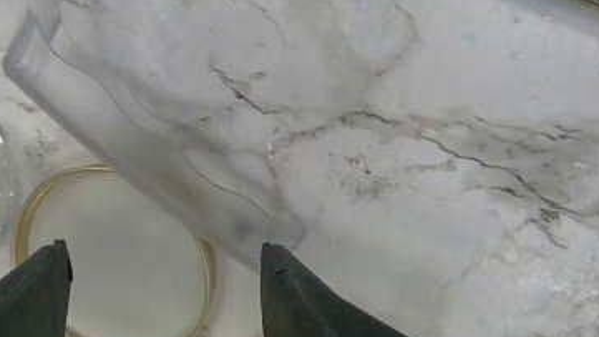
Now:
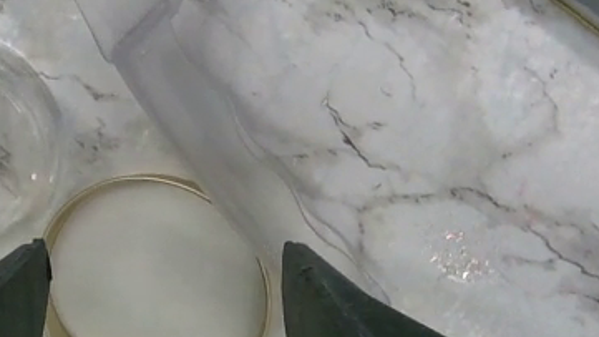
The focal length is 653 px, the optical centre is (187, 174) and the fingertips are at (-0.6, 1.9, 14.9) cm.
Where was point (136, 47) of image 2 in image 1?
[20, 62]
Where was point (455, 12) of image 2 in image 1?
out of view
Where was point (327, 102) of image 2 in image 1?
[213, 65]
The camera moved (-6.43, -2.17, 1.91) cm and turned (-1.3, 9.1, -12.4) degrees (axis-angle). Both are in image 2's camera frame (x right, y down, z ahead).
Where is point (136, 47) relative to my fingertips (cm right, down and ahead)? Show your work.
Match in image 1: (20, 62)
Lens distortion: small
With the camera's turn undone = (20, 62) rotated by (1.3, -9.1, 12.4) degrees = (-64, -6)
Shift in x = -64 − 136 = -200 px
Pixels from centre = -64 − 187 = -251 px
Depth = (focal length × move right − pixels from centre × move ahead) ÷ shift = (653 × (-6.43) − (-251) × 1.91) ÷ (-200) = (-4198.79 − (-479.41)) ÷ (-200) = -3719.38 ÷ (-200) = 18.6 cm
Right of the camera = (x − centre x) × depth ÷ focal length = (136 − 187) × 18.6 ÷ 653 = -1.5 cm
Down from the camera = (y − centre y) × depth ÷ focal length = (47 − 174) × 18.6 ÷ 653 = -3.6 cm
From the fingertips = (right, down, depth) − fingertips = (-1.5, -3.6, 18.6) − (-0.6, 1.9, 14.9) = (-0.9, -5.5, 3.7) cm
Would the fingertips close on that exact spot? no
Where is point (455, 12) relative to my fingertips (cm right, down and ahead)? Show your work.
Match in image 1: out of view, so can't triangulate
Estimated depth ≈ 19.8 cm
Right of the camera = (x − centre x) × depth ÷ focal length = (455 − 187) × 19.8 ÷ 653 = 8.1 cm
Down from the camera = (y − centre y) × depth ÷ focal length = (12 − 174) × 19.8 ÷ 653 = -4.9 cm
From the fingertips = (right, down, depth) − fingertips = (8.1, -4.9, 19.8) − (-0.6, 1.9, 14.9) = (8.7, -6.8, 4.9) cm
Would the fingertips close on that exact spot? no
